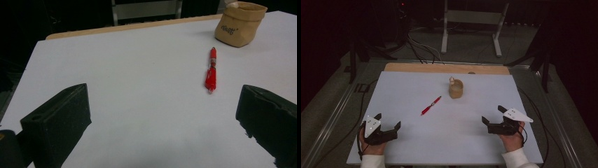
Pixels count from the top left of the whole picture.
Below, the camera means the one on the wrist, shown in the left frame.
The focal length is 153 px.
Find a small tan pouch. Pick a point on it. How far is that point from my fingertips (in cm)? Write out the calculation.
Where the fingertips would meet: pixel (161, 94), depth: about 11.4 cm
Small tan pouch: pixel (239, 23), depth: about 31.5 cm
Ahead = object depth - fingertip depth = 31.5 - 11.4 = 20.1 cm
Right of the fingertips: about 18.0 cm
Down from the fingertips: about -13.4 cm
Straight-line distance = sqrt(ahead^2 + right^2 + down^2) = sqrt(20.1^2 + 18.0^2 + (-13.4)^2) = 30.1 cm
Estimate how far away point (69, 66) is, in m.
0.28
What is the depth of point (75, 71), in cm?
26.9
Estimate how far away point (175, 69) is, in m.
0.27
